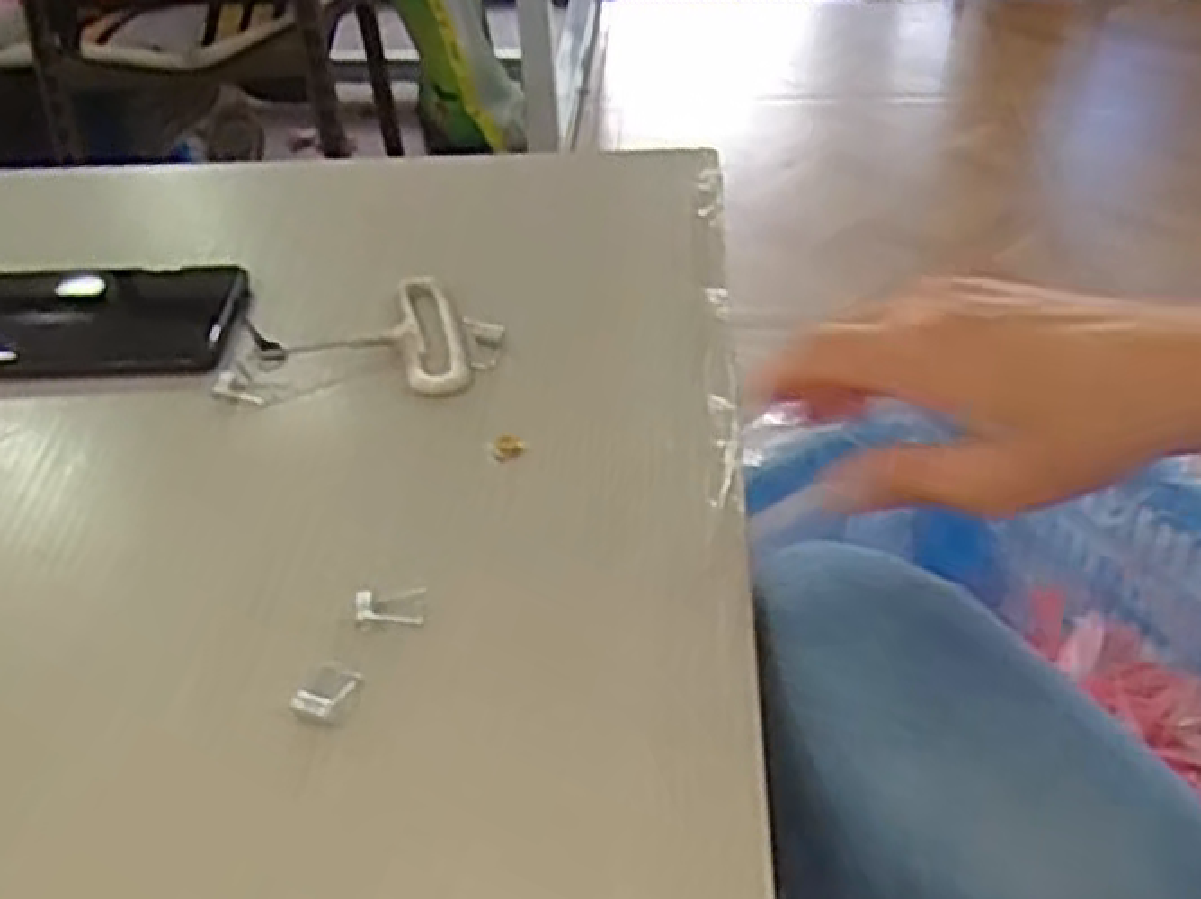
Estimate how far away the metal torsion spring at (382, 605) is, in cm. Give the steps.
Opposite edges: (353, 605), (421, 605)
Actual size ≈ 2.3 cm
Size in the image = 421 − 353 = 68 px
Focal length ≈ 1280 px
Distance from the camera = focal length × actual size ÷ size in the image = 1280 × 2.3 ÷ 68 = 43.3 cm
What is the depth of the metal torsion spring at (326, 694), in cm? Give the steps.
Opposite edges: (345, 666), (307, 720)
Actual size ≈ 2.1 cm
Size in the image = √((345 − 307)² + (720 − 666)²) = 66 px
Distance from the camera = focal length × actual size ÷ size in the image = 1280 × 2.1 ÷ 66 = 40.7 cm
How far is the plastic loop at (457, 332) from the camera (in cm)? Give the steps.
Opposite edges: (433, 277), (433, 397)
Actual size ≈ 5.2 cm
Size in the image = 397 − 277 = 120 px
Distance from the camera = focal length × actual size ÷ size in the image = 1280 × 5.2 ÷ 120 = 55.5 cm
